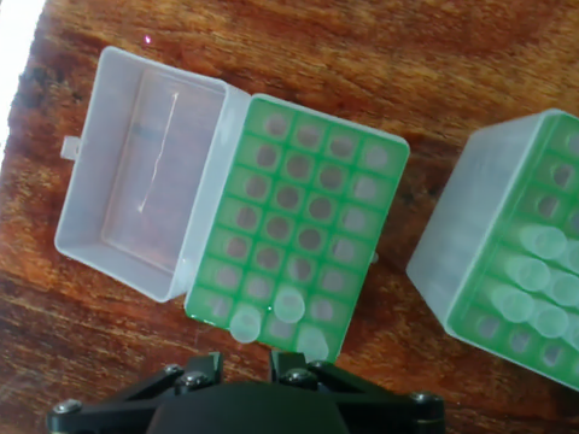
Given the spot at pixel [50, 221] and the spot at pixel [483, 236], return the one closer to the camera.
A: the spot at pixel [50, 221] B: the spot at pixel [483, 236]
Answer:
B: the spot at pixel [483, 236]
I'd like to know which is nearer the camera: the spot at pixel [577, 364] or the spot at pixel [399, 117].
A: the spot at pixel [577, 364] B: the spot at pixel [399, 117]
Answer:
A: the spot at pixel [577, 364]
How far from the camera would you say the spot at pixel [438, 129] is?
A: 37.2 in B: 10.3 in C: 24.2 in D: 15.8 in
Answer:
D: 15.8 in
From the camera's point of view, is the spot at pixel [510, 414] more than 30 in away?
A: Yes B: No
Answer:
B: No
